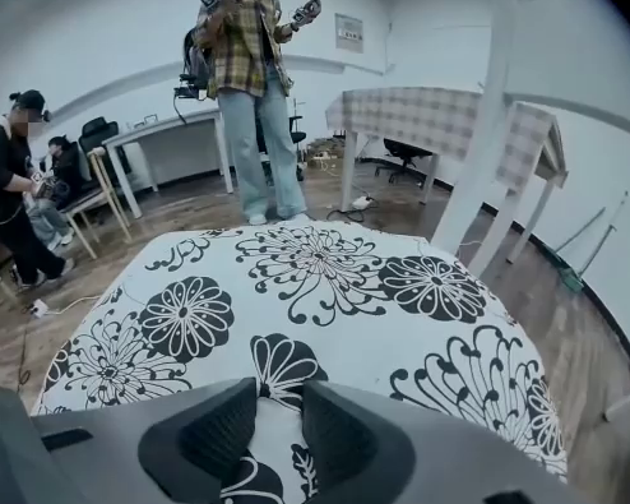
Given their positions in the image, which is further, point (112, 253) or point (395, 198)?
point (395, 198)

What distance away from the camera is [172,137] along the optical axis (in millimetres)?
1784

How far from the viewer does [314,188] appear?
6.055 ft

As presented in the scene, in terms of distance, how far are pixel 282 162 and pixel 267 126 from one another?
20.7 centimetres

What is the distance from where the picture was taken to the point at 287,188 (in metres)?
1.065

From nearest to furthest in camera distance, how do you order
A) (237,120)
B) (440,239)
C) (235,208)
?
(440,239), (237,120), (235,208)

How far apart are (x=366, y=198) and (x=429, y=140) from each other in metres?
0.902

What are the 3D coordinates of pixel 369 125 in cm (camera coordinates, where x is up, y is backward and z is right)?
(62.8, -89.9, 28.2)

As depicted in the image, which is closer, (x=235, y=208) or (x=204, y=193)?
(x=235, y=208)

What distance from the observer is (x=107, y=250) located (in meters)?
0.914

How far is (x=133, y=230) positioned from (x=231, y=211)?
0.843 m

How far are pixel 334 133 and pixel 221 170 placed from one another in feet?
5.774

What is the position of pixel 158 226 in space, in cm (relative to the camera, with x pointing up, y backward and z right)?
(23.8, -118.5, -117.6)

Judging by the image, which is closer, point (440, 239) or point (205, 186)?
point (440, 239)

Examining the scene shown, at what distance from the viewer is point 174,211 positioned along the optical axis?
55.40 inches

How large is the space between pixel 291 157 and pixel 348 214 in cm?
55.6

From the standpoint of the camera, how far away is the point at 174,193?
1.807 metres

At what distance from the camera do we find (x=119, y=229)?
1.166 meters

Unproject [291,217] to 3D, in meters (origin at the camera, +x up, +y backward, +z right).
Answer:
(0.209, -1.154, -0.138)

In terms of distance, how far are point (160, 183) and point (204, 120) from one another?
118.9 centimetres

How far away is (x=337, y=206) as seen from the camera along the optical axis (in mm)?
1495

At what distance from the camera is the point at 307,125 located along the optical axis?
8.351 feet

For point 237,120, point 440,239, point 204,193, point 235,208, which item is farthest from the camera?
point 204,193
